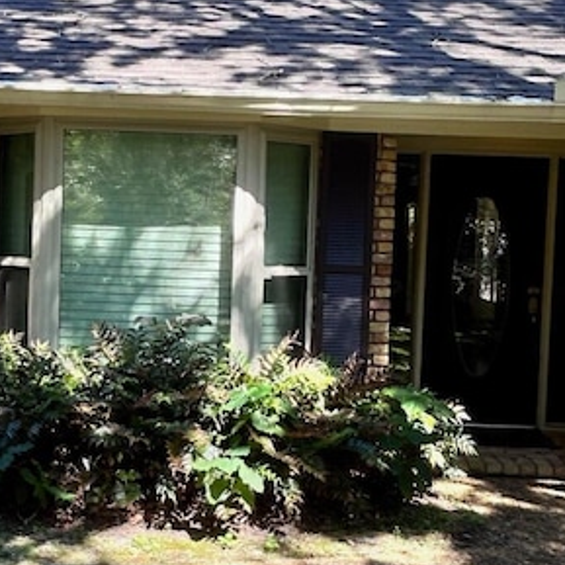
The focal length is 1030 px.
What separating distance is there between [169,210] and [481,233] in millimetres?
3045

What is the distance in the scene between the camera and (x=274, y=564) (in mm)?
4864

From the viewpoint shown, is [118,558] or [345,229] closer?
[118,558]

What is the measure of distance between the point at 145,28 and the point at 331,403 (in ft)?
9.11

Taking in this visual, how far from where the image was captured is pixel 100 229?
6.12 meters

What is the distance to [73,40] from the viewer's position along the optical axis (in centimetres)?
639

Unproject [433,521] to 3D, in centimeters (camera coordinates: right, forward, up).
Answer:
(81, 569, -129)

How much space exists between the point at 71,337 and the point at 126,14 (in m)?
2.27

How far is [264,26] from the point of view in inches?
269

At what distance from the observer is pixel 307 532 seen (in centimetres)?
534

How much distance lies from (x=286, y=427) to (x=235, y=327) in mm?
992

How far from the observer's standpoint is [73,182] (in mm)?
6097

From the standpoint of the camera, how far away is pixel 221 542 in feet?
16.8

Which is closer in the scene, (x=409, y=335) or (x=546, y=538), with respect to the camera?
(x=546, y=538)

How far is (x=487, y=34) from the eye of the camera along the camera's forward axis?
6.95 meters

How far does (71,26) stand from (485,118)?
269 centimetres

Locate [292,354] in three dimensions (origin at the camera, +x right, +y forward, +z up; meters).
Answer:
(0.05, 6.52, -0.45)

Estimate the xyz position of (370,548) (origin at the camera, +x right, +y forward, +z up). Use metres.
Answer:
(0.43, 5.18, -1.32)

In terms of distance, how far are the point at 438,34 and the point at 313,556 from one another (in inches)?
142

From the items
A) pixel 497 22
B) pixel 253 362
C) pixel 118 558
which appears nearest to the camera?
pixel 118 558

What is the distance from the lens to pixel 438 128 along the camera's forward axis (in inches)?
253

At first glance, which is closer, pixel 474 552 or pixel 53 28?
pixel 474 552

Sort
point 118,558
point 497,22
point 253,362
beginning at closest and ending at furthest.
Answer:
point 118,558
point 253,362
point 497,22
